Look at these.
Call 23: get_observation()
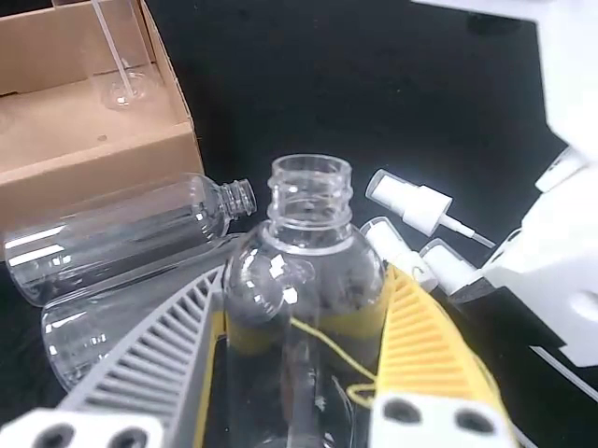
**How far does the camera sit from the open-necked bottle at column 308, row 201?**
10.4 cm

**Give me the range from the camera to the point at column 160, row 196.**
20.2 cm

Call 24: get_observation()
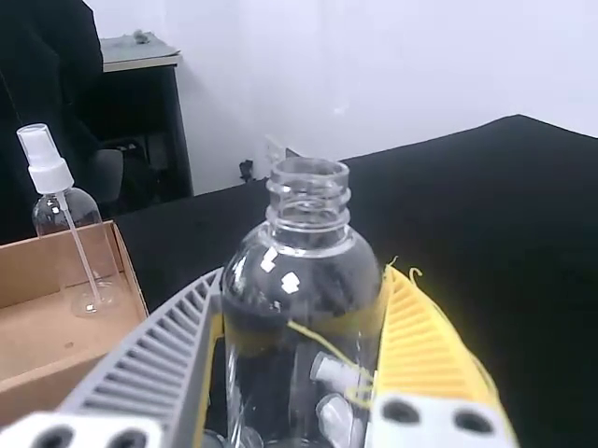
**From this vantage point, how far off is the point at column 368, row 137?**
120.2 cm

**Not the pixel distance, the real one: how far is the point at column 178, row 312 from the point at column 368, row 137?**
115.3 cm

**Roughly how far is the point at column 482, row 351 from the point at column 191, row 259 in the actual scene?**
25.8 cm

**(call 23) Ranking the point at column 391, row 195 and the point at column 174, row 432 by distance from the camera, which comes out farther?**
The point at column 391, row 195

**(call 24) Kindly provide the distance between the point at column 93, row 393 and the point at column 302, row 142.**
146.0 cm

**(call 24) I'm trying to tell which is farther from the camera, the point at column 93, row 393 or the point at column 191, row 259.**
The point at column 191, row 259

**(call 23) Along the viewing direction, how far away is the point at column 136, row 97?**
29.8 cm

